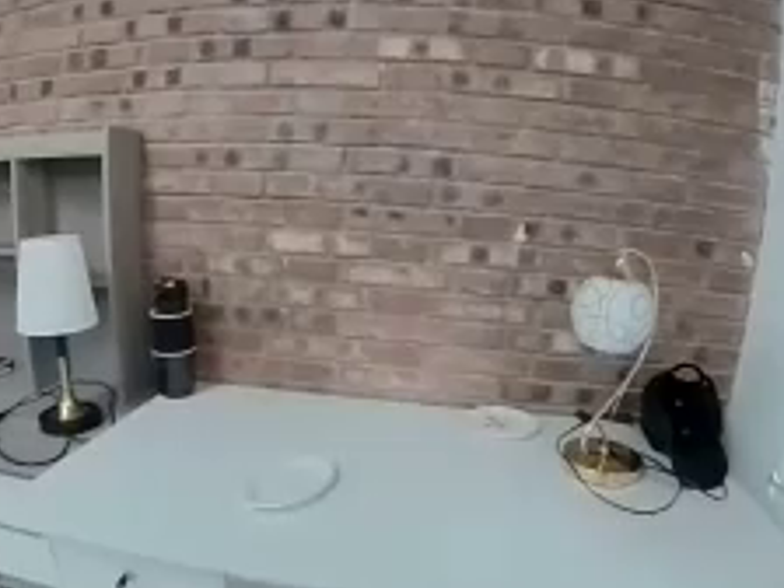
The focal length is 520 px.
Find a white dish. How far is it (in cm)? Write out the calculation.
Pixel: (288, 484)
Edges: (246, 483), (334, 483)
Span in the image = 334 - 246 = 88 px
Actual span ≈ 13.7 cm
Depth = focal length · actual span / span in the image = 520 · 13.7 / 88 = 81.0 cm
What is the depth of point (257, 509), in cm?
72.0
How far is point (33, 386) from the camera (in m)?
1.050
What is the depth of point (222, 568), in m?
0.604
